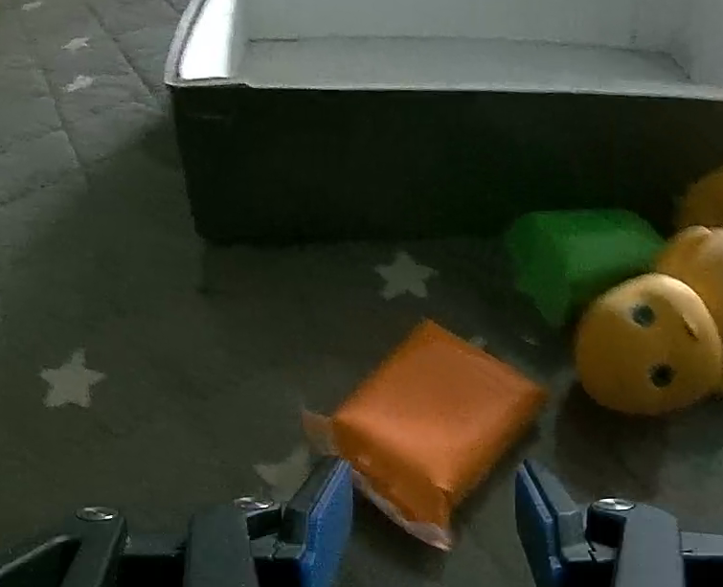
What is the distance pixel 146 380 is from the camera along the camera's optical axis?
231 millimetres

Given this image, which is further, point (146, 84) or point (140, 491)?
point (146, 84)

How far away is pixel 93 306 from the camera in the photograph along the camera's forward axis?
257 mm

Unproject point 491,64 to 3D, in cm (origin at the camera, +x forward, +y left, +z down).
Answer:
(38.5, -7.2, -13.0)

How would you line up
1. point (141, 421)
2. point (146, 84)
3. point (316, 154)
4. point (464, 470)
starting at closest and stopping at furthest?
point (464, 470) < point (141, 421) < point (316, 154) < point (146, 84)

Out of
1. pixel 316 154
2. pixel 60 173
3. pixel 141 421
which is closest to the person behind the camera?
pixel 141 421

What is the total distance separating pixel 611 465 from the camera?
202mm

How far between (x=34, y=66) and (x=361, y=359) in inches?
13.23

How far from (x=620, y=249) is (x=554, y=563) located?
158 millimetres

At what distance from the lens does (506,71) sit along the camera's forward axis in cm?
37.8

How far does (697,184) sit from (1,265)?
28.6cm

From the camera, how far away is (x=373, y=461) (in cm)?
19.1

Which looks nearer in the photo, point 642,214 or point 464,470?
point 464,470

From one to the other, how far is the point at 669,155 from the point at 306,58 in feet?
0.720

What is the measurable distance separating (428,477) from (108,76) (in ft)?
1.085

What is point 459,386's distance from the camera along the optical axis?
20.6 centimetres

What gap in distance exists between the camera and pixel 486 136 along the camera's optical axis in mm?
238

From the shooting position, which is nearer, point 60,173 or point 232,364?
point 232,364

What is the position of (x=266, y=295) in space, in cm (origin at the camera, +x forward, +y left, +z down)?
(25.9, 3.5, 0.1)

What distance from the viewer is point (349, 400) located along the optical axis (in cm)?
20.5

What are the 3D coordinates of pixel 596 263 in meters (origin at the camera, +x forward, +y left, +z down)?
(0.229, -0.078, -0.010)

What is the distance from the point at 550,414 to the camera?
8.57 inches

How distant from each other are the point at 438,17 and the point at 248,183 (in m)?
0.207
